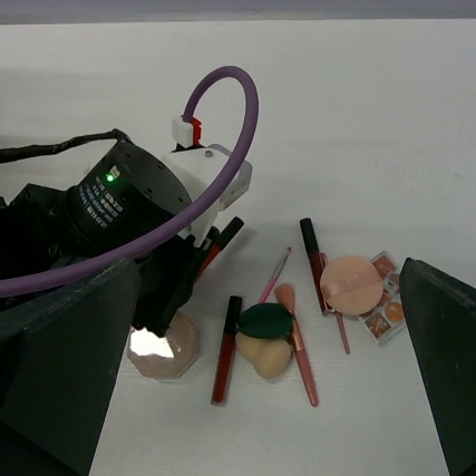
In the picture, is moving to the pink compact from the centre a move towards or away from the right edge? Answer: Towards
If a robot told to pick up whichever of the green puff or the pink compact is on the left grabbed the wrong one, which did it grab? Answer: The pink compact
